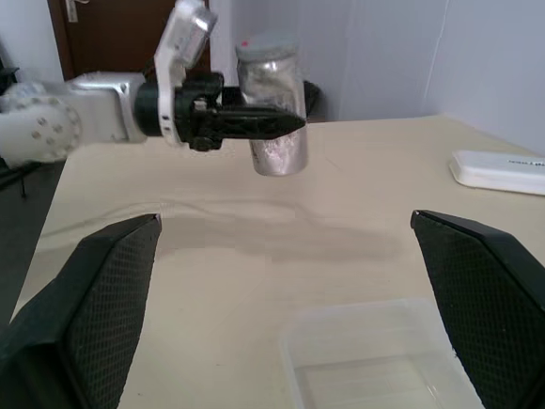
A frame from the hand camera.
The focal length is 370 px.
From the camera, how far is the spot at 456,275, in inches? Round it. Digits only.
3
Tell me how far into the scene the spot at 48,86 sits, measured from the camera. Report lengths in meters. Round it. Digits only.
0.27
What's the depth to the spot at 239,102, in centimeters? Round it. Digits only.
29
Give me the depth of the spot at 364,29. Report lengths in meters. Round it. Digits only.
0.96
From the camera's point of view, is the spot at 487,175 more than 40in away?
No
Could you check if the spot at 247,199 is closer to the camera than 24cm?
No
